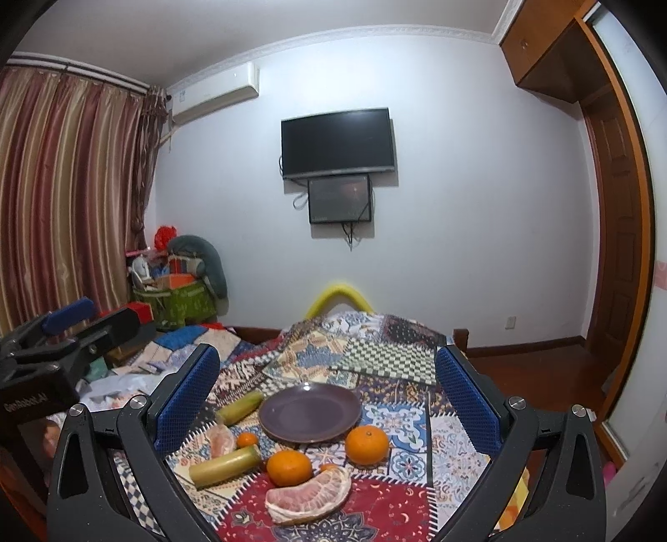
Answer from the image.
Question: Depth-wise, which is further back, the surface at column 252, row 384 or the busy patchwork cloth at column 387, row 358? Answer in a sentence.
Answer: I'd go with the busy patchwork cloth at column 387, row 358.

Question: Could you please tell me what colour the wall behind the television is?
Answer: The wall is white.

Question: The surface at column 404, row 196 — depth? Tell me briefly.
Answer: 1502 millimeters.

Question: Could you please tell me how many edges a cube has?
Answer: A cube has twelve edges.

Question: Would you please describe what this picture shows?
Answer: A gripper with two dark fingers with blue pads reaches over a patterned patchwork cloth holding a plate, oranges and other produce, in a room with a wall-mounted screen, striped curtains and a wooden doorway.

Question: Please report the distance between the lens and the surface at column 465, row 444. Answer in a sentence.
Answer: I'd say 320 millimeters.

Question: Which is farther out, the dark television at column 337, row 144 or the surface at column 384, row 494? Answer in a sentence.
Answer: That would be the dark television at column 337, row 144.

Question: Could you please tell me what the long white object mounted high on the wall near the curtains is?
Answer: It is an air conditioner.

